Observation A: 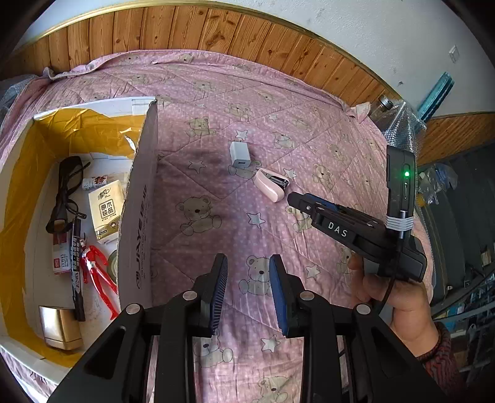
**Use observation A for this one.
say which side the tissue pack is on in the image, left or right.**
left

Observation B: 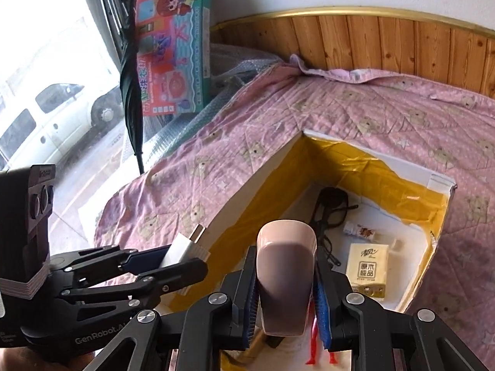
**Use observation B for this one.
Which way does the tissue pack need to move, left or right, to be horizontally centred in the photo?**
left

